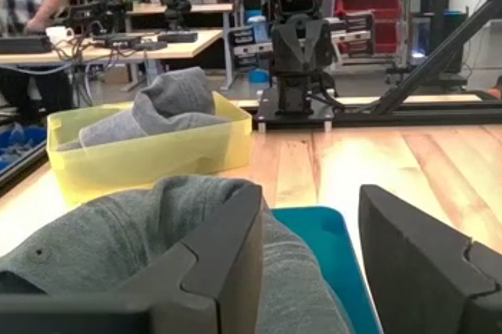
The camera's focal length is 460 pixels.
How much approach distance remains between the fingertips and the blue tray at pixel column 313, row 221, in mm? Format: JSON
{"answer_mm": 208}
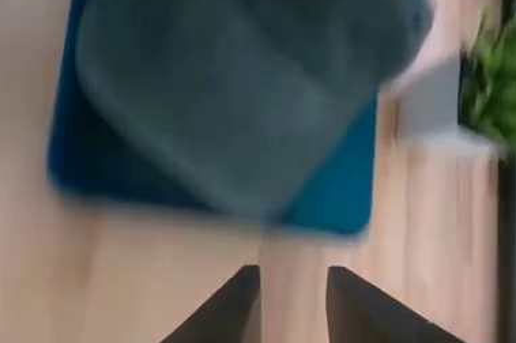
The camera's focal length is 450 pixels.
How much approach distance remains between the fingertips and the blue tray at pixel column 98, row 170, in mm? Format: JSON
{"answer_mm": 154}
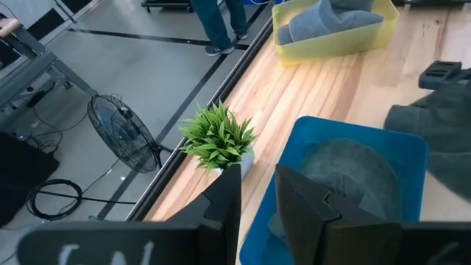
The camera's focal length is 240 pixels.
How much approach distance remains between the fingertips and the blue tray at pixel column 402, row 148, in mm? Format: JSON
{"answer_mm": 217}
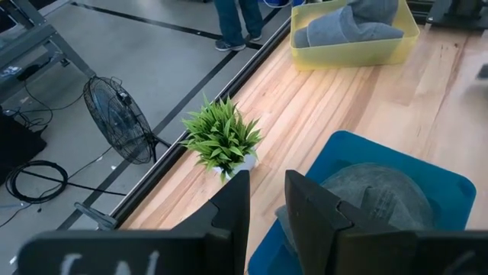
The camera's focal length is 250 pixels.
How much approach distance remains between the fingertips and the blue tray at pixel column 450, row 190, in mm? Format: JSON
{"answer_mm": 189}
